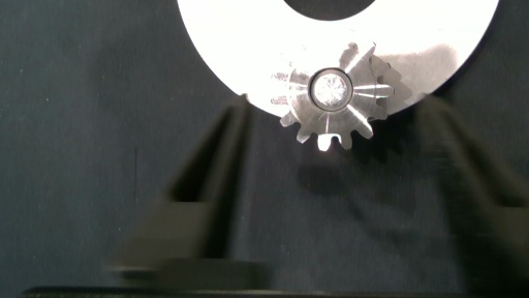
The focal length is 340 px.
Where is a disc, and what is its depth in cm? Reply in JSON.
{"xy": [425, 21], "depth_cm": 14.2}
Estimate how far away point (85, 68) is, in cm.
16.5
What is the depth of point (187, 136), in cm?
16.0
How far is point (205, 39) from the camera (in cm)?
15.4
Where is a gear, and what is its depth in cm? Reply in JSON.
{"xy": [335, 92], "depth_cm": 11.2}
